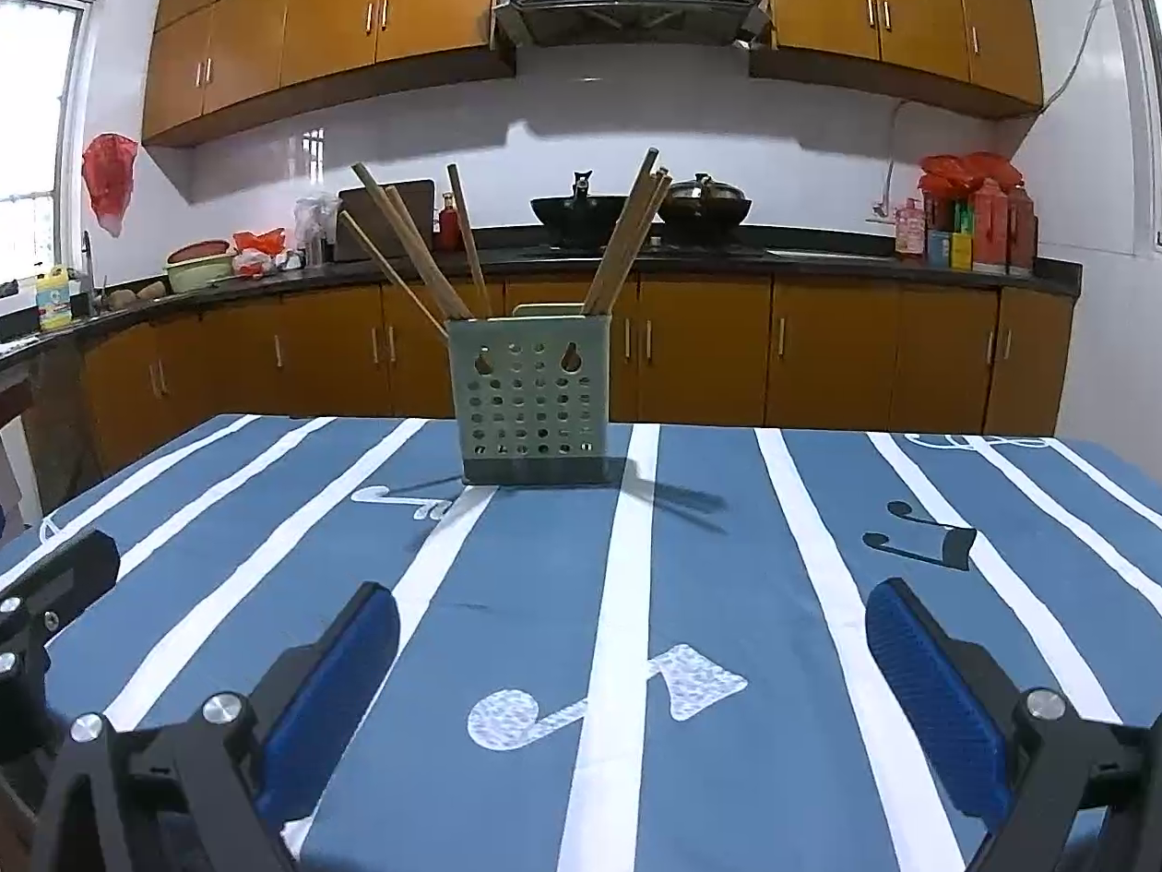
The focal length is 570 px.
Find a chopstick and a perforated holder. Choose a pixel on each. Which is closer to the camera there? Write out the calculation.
Chopstick: at (393, 206), depth ≈ 34.1 cm
Perforated holder: at (531, 376), depth ≈ 44.3 cm
Compare the depths: 34.1 < 44.3
Closer to the camera: chopstick
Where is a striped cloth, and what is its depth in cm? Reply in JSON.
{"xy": [634, 759], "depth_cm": 21.3}
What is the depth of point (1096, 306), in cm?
140.6
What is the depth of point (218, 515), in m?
0.390
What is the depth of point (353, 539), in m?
0.376
